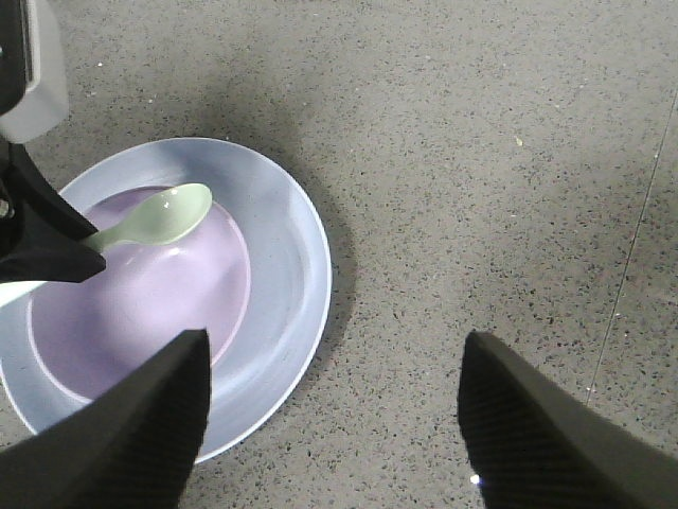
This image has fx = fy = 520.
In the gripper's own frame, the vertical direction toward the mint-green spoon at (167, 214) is down.
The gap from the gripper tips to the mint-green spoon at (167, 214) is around 21.4 cm.
